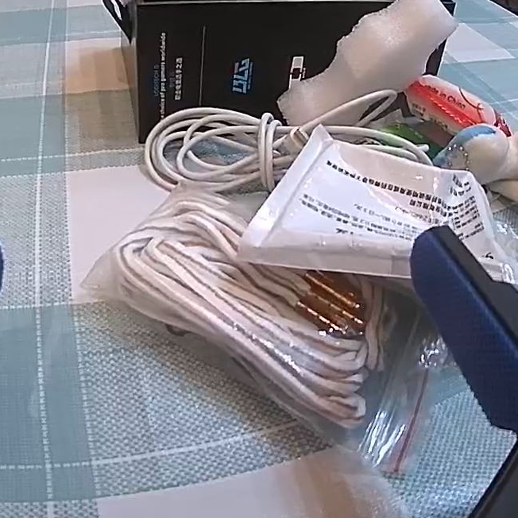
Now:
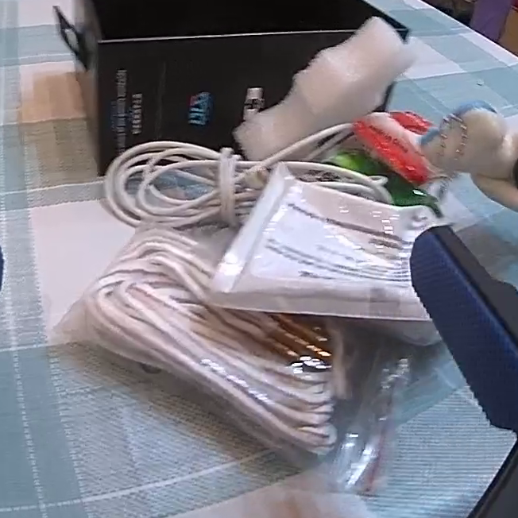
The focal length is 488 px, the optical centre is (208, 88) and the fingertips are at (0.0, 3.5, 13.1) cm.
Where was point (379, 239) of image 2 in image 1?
[419, 201]
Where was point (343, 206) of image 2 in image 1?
[383, 166]
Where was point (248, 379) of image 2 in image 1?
[275, 341]
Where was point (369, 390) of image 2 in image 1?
[404, 362]
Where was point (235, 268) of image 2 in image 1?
[267, 223]
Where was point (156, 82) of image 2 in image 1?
[198, 46]
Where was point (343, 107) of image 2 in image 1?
[385, 71]
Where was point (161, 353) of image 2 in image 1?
[188, 312]
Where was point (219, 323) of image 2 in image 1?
[250, 285]
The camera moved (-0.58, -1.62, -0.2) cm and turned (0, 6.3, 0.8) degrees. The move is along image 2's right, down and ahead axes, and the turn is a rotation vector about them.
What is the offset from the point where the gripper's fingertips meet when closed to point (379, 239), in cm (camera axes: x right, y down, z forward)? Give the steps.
Same point in image 1: (419, 201)
Lens distortion: too large to triangulate
Estimated depth ≈ 15.9 cm
Right of the camera ≈ 6.0 cm
Down from the camera ≈ 5.3 cm
Offset = (right, down, depth) − fingertips = (6.0, 5.3, 15.9) − (0.0, 3.5, 13.1) = (6.0, 1.8, 2.8) cm
Between the fingers? no
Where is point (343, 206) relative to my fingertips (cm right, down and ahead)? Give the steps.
Same point in image 1: (383, 166)
Lens distortion: significant, but it mostly cancels in the depth
Corrected for the turn = (383, 166) rotated by (0, -6.3, -0.8) degrees = (326, 161)
Shift in y = 161 − 206 = -45 px
Pixels from centre = 161 − 88 = 73 px
Depth = (focal length × move down − pixels from centre × move ahead) ÷ shift = (488 × (-1.62) − 73 × (-0.2)) ÷ (-45) = (-790.56 − (-14.6)) ÷ (-45) = -775.96 ÷ (-45) = 17.2 cm
Right of the camera ≈ 5.0 cm
Down from the camera ≈ 4.4 cm
Offset = (right, down, depth) − fingertips = (5.0, 4.4, 17.2) − (0.0, 3.5, 13.1) = (5.0, 0.9, 4.1) cm
Between the fingers? no
